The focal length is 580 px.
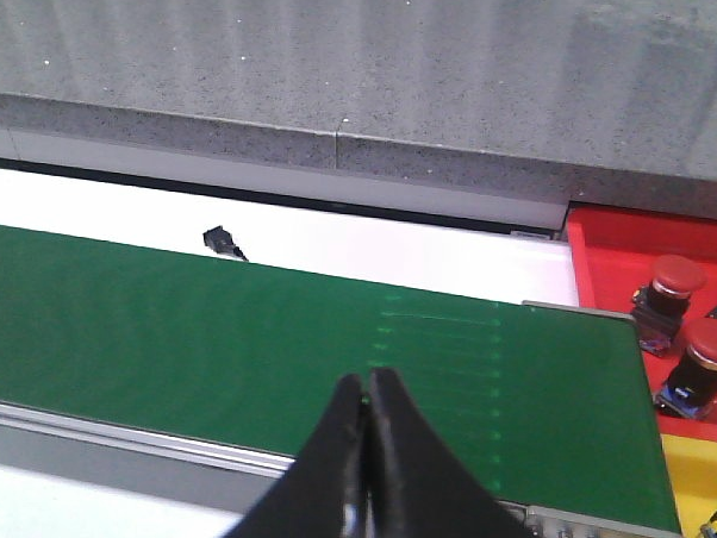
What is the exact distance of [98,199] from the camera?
619mm

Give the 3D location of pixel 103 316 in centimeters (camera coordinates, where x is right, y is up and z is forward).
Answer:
(-16.9, -3.1, 39.3)

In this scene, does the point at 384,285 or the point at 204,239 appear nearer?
the point at 384,285

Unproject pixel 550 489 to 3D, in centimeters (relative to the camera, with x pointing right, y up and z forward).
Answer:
(9.9, -11.4, 30.7)

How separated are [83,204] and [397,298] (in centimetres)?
38.1

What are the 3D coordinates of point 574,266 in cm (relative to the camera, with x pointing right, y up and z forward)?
(18.6, 0.3, 50.6)

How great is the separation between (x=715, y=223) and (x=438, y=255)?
24.7 cm

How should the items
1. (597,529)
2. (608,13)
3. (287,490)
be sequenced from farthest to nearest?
(608,13) → (597,529) → (287,490)

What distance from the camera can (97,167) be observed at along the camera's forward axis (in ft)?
2.102

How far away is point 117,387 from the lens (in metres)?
0.348

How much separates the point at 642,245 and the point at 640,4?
1.705ft

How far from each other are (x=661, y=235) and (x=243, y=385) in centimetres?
41.3

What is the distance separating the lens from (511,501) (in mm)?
302

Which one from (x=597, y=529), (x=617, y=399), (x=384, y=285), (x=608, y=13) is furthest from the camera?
(x=608, y=13)

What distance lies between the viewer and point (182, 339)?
37.7 centimetres

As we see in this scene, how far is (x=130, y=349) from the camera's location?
0.370m

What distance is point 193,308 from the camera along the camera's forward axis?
39.9 centimetres

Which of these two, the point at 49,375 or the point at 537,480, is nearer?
the point at 537,480

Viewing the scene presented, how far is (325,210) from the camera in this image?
0.615 m

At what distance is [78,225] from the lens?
58.4 cm

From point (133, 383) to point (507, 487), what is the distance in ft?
0.717

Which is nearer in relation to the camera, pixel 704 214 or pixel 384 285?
pixel 384 285

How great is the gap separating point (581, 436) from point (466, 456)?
68 millimetres
